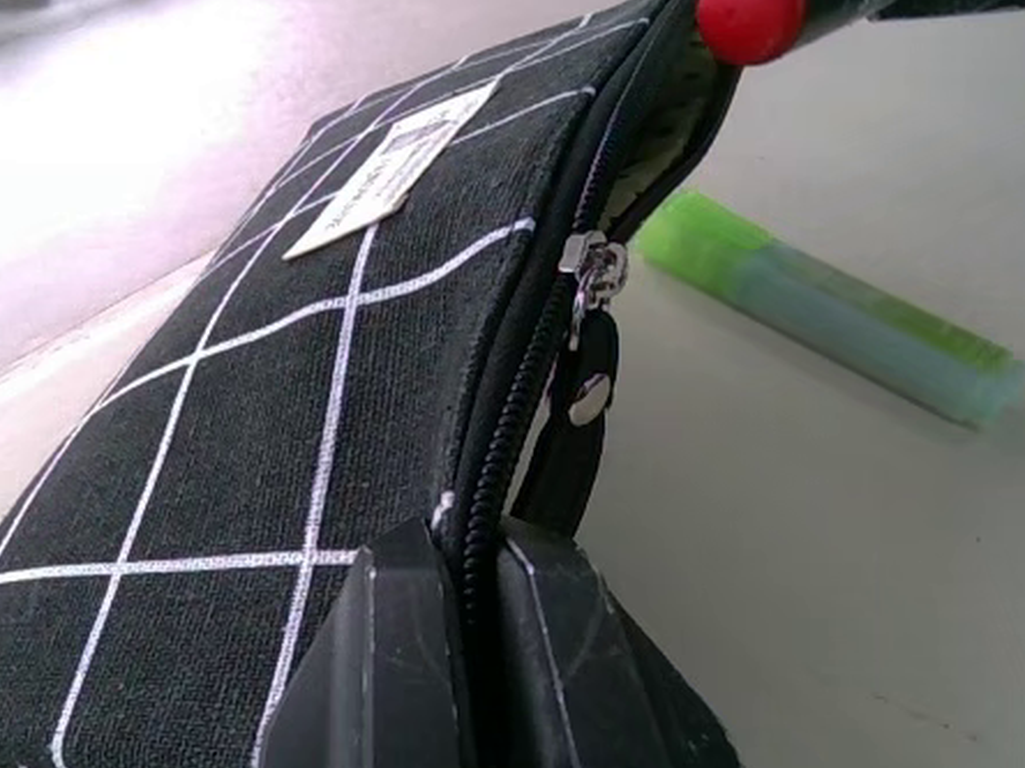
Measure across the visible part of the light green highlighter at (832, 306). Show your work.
Physical size ≈ 2.4 cm
Endpoints: (811, 348), (849, 274)
Size in pixels = √((849 - 811)² + (348 - 274)²) = 83 px
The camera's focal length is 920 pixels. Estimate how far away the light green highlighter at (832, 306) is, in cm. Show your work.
Depth = focal length · physical size / size in pixels = 920 · 2.4 / 83 = 26.6 cm
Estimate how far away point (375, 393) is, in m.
0.134
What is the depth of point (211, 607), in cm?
13.1
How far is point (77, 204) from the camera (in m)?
0.287
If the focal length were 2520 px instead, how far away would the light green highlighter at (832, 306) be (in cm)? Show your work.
Depth = focal length · physical size / size in pixels = 2520 · 2.4 / 83 = 72.9 cm
